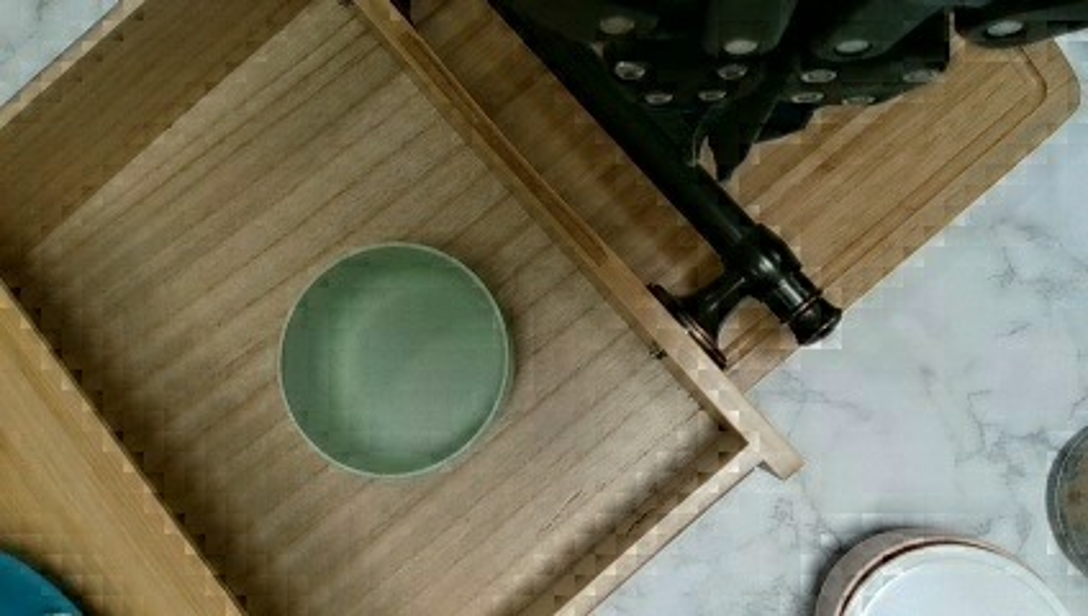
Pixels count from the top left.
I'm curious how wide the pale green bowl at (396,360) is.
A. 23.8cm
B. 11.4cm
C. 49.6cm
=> B.
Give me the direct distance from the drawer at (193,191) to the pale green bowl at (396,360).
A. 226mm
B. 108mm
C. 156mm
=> C.
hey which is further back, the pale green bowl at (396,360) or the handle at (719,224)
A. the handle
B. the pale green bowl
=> B.
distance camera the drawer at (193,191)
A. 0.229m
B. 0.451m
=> B.
